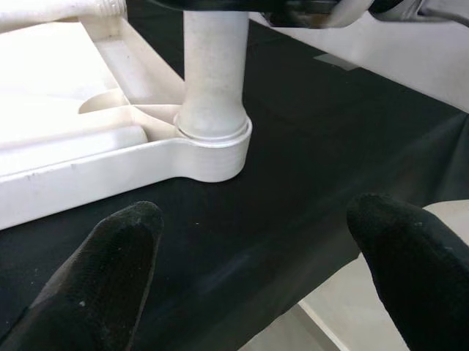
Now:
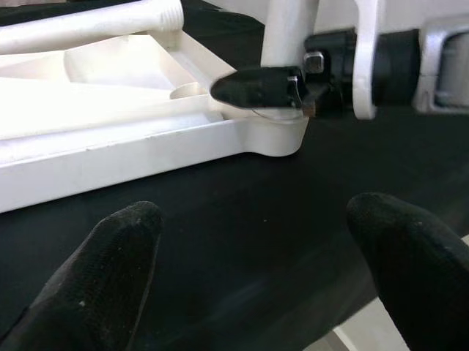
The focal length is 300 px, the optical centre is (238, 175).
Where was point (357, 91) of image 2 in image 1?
moved
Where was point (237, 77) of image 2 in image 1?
moved
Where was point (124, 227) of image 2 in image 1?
on the gripper
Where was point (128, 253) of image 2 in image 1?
on the gripper
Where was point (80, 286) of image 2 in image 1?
on the gripper
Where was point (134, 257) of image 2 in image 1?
on the gripper
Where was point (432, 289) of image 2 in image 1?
on the gripper
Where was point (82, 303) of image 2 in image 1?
on the gripper
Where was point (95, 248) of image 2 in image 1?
on the gripper
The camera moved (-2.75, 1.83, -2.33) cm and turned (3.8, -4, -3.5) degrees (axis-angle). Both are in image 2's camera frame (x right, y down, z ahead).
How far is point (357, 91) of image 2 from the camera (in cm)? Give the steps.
In image 1: it moved, so can't triangulate
Depth by eye ≈ 18.1 cm
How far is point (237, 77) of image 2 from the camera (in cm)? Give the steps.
In image 1: it moved, so can't triangulate
Depth by eye ≈ 21.7 cm
